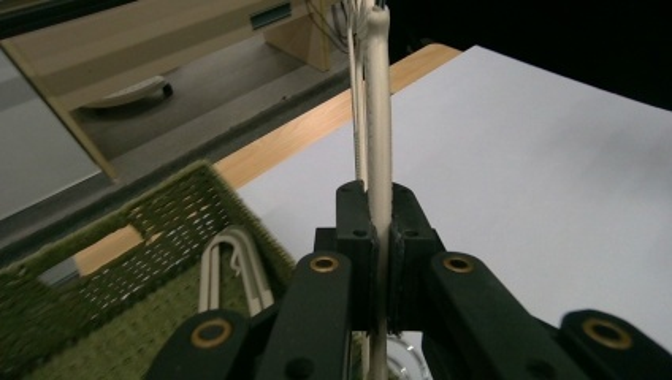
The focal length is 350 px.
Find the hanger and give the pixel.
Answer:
[379, 119]

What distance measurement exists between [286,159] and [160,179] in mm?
1048

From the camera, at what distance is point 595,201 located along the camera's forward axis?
432 mm

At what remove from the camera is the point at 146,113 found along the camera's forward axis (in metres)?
1.68

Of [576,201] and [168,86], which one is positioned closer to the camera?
[576,201]

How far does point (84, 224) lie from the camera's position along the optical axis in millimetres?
1242

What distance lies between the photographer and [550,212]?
42.4 centimetres

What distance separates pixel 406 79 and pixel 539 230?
0.39m

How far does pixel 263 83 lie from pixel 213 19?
48.9 centimetres

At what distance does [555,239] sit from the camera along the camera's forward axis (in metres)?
0.40

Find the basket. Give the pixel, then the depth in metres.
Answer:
[159,230], 0.351 metres

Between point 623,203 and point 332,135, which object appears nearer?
point 623,203

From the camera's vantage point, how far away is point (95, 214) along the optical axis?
4.162 feet

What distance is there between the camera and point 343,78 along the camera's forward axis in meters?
1.78

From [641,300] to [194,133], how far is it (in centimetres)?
157.1

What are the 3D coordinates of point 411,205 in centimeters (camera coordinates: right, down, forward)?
(2.1, 0.4, 9.6)

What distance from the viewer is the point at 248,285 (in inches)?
12.73

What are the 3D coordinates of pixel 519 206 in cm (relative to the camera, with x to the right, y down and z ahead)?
(23.2, 2.1, 43.5)

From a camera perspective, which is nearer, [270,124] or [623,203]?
[623,203]
